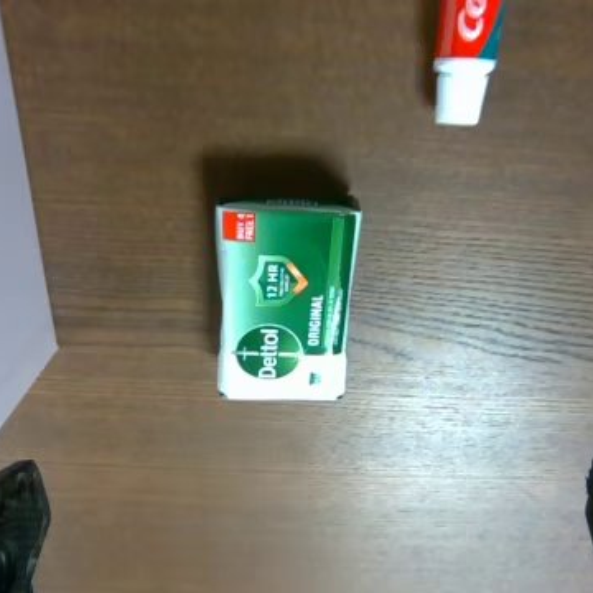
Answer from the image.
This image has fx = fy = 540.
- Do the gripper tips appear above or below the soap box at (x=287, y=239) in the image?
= below
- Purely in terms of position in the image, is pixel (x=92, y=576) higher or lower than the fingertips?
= lower
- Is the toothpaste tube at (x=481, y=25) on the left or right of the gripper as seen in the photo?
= right
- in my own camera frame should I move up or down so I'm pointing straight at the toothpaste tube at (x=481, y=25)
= up
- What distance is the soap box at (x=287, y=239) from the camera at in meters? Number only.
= 0.21
